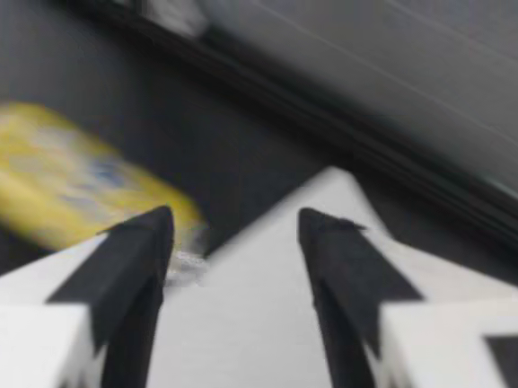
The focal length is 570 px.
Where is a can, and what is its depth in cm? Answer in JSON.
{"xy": [60, 192], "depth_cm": 29.7}
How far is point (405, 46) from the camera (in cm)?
36.7
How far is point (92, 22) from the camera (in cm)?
43.2
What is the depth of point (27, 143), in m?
0.307
